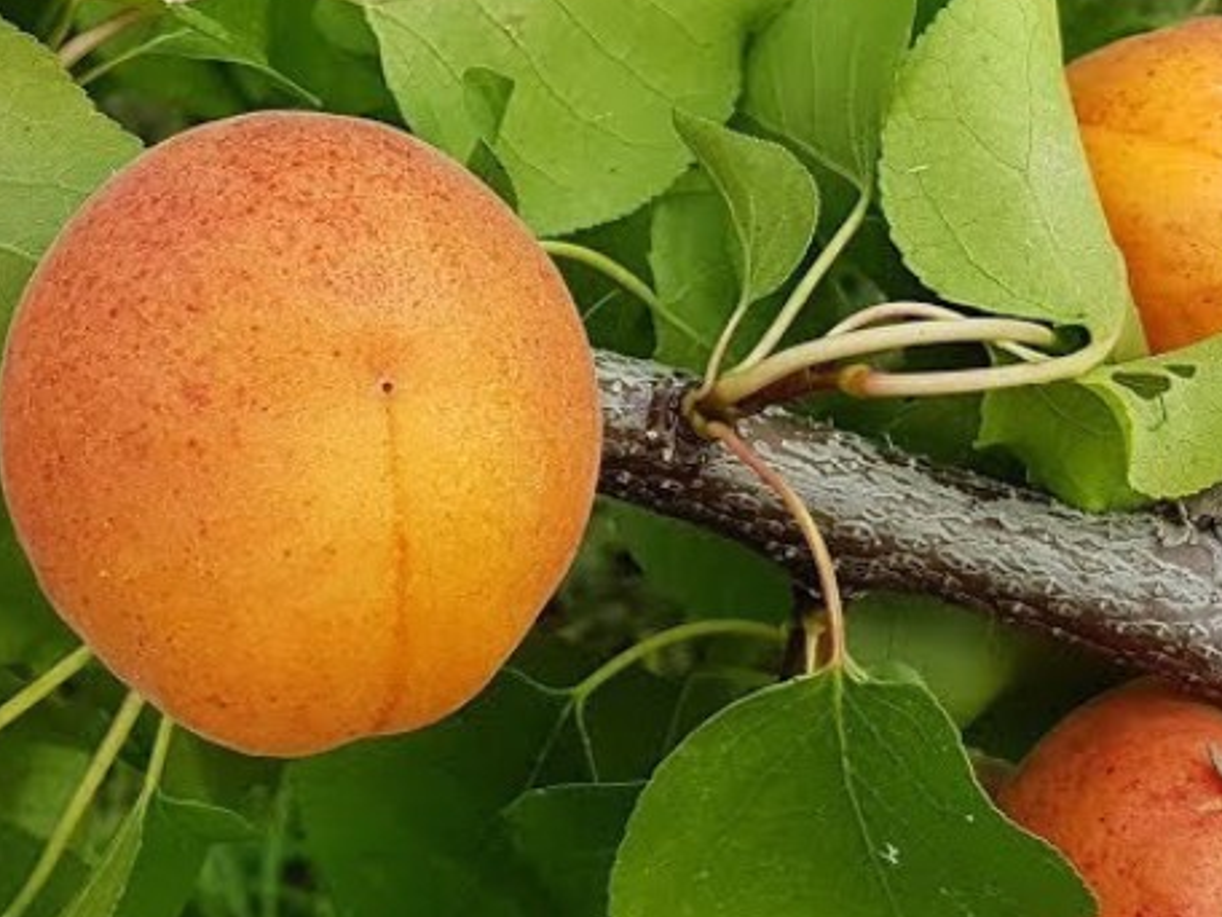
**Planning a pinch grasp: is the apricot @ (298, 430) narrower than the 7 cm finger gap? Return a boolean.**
true

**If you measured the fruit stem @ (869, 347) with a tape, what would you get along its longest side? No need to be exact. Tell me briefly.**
Probably 3 cm.

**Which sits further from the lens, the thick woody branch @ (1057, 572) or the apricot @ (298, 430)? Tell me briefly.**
My answer is the thick woody branch.

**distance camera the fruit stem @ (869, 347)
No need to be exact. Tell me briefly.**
The fruit stem @ (869, 347) sits about 29 cm away.

